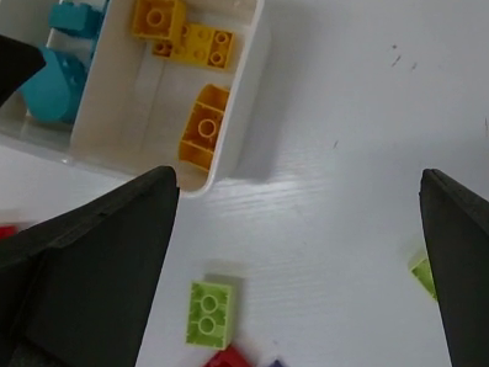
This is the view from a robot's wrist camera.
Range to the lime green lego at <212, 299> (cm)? 36.8
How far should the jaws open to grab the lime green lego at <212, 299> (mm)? 36
